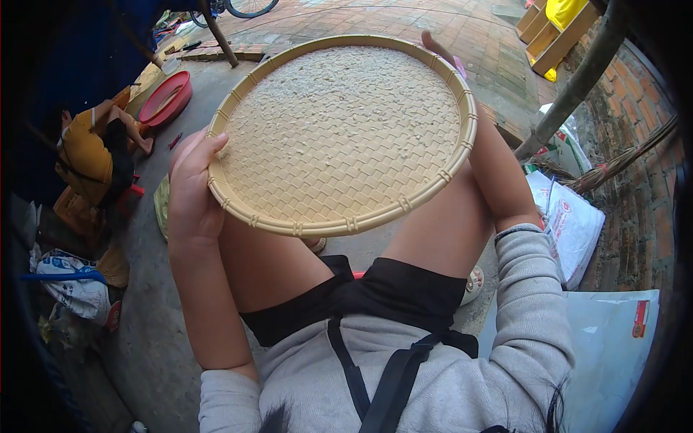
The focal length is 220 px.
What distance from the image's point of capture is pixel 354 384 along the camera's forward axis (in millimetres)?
172

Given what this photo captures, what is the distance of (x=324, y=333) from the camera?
26.1cm

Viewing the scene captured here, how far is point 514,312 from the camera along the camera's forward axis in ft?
0.587

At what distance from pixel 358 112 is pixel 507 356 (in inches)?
10.85

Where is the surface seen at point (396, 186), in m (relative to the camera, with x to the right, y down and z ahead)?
(0.033, -0.021, 0.160)

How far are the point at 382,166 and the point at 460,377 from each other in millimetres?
206

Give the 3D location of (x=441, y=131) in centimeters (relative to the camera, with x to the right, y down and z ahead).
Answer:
(7.8, -7.3, 17.2)

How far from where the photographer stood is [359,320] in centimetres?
30.1

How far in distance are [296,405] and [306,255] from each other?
0.809 feet

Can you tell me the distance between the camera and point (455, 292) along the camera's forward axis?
34.5 cm

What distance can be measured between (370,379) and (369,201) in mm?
176

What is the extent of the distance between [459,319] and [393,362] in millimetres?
557

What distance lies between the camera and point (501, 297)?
221mm

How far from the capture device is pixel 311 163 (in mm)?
175

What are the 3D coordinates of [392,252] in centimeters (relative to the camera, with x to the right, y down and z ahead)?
(7.5, 6.8, 40.0)

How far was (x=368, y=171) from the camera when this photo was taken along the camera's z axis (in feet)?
0.544

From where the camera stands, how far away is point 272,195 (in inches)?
6.76
